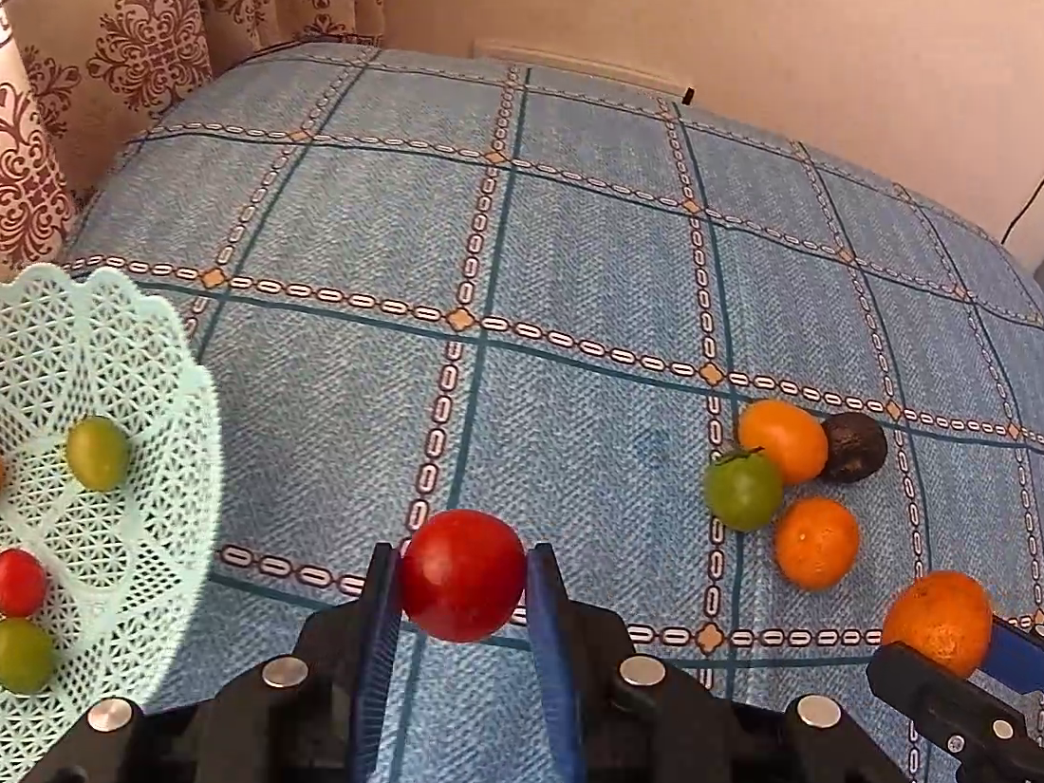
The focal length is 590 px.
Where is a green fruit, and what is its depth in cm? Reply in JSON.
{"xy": [741, 486], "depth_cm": 21.6}
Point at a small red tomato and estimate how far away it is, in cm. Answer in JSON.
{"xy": [462, 564], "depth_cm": 12.1}
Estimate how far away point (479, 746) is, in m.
0.182
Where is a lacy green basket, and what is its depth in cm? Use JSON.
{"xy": [35, 354], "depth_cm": 21.8}
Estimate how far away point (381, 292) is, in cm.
27.6
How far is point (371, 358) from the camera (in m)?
0.258
